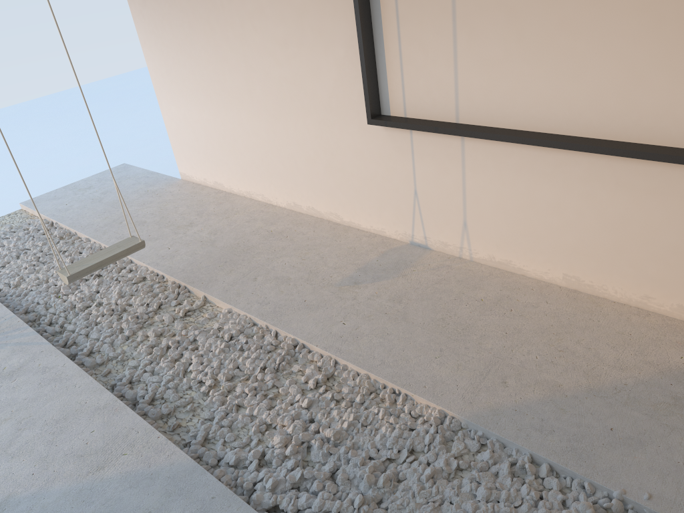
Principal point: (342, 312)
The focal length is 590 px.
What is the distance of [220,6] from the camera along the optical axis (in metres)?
3.80

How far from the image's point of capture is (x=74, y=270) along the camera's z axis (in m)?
3.09

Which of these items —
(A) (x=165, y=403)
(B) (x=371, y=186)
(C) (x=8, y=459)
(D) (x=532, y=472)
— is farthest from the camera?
(B) (x=371, y=186)

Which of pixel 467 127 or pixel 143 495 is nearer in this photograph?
pixel 143 495

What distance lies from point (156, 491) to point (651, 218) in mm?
2309

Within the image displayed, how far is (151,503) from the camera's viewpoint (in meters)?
2.13

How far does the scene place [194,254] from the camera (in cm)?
395

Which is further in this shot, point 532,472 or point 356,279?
point 356,279

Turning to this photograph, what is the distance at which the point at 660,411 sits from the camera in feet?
7.33

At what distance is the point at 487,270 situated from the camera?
326cm

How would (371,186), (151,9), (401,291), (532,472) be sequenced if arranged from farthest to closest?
1. (151,9)
2. (371,186)
3. (401,291)
4. (532,472)

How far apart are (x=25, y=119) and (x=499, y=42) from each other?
472 inches

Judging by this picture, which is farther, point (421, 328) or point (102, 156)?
point (102, 156)

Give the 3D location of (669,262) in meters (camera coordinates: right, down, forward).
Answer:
(1.43, -0.22, 2.58)

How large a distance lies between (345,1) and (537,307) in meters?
1.88

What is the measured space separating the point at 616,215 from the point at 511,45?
0.88 metres

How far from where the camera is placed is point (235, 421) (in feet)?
8.39

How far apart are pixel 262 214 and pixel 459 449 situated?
2.66 metres

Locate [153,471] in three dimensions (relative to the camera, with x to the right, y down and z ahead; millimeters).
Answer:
(-720, 611, 2257)

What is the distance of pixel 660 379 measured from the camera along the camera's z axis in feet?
7.79

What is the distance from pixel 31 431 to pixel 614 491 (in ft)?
7.66

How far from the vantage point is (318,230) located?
13.1 ft

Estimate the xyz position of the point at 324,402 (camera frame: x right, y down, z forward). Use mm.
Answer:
(-77, 395, 2582)
